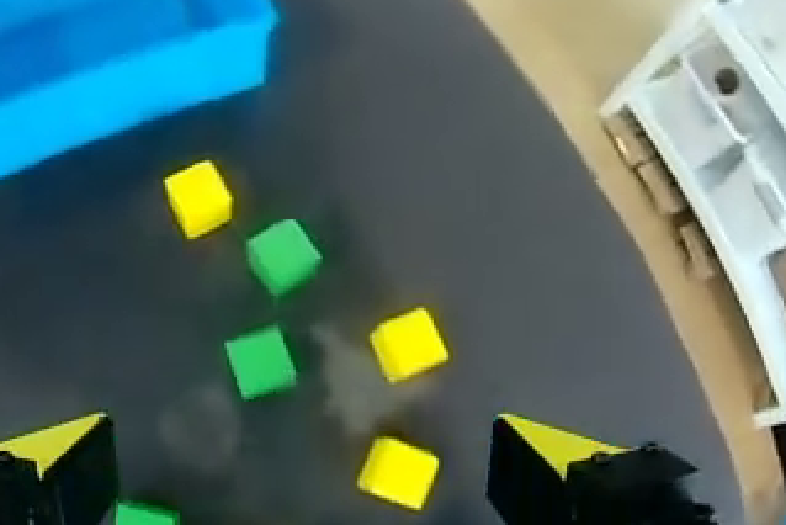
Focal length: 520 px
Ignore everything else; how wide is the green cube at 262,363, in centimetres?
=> 3.2 centimetres.
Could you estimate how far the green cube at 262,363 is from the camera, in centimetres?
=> 26.3 centimetres.
